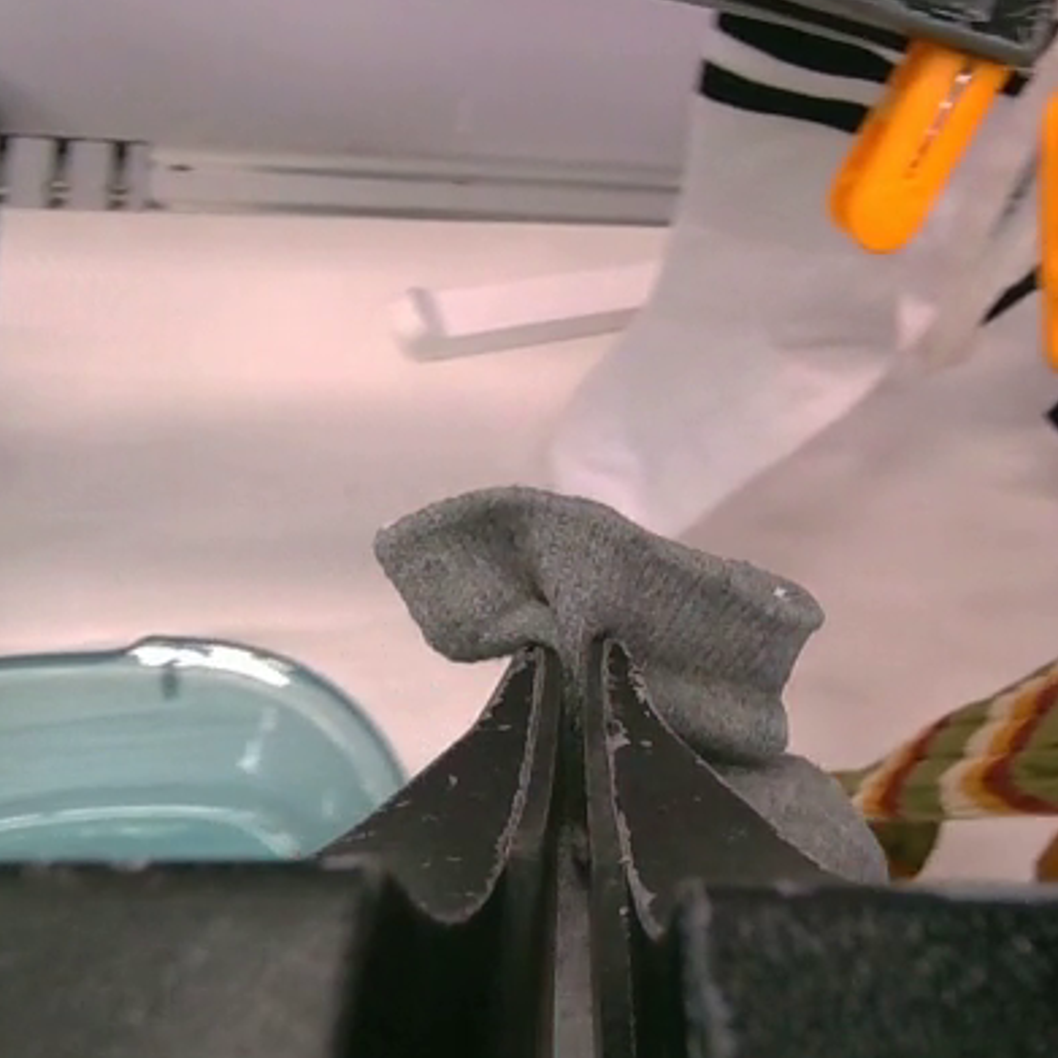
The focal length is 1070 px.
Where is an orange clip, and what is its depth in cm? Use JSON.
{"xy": [913, 142], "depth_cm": 18.1}
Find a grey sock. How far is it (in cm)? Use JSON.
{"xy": [504, 569], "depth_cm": 14.9}
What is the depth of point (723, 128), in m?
0.256
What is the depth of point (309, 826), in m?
0.398
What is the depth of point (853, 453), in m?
0.587
